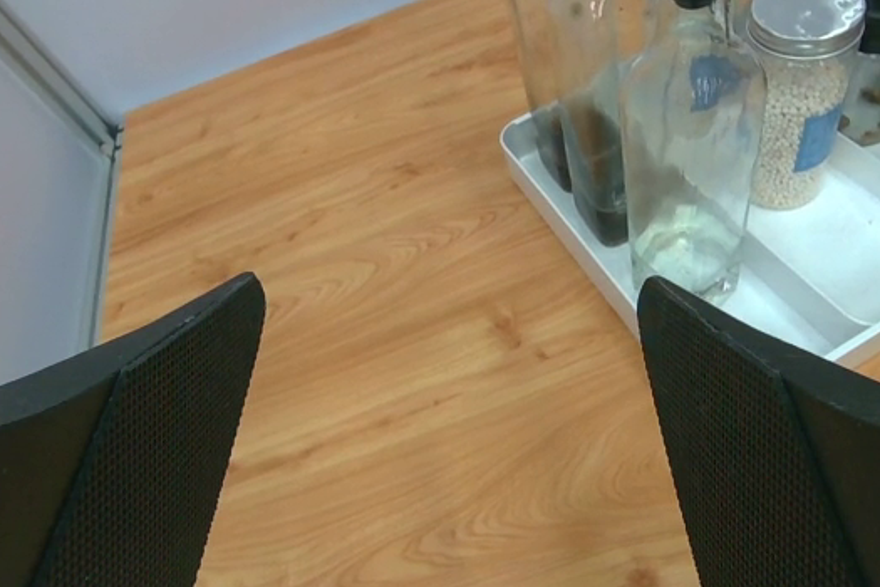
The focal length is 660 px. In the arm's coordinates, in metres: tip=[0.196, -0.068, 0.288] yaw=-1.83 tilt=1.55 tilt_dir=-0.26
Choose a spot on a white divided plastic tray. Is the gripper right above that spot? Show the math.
White divided plastic tray: pixel (843, 272)
Spot straight below the gripper: (582, 555)
Error right in the picture ~ 0.184 m
Error up in the picture ~ 0.150 m
Picture right, in the arm's axes = (cos(yaw), sin(yaw)) = (cos(-1.83), sin(-1.83)) = (-0.256, -0.967)
Picture up, in the arm's axes = (-sin(yaw), cos(yaw)) = (0.967, -0.256)
Move = error right * picture right + error up * picture up = 0.184 * (-0.256, -0.967) + 0.150 * (0.967, -0.256) = (0.098, -0.216) m
Goal = tip + move = (0.196, -0.068) + (0.098, -0.216) = (0.294, -0.284) m
Length of the move = sqrt(0.098**2 + (-0.216)**2) = 0.237 m
Lined up (within 0.02 m)? 0.237 >= 0.02, so no
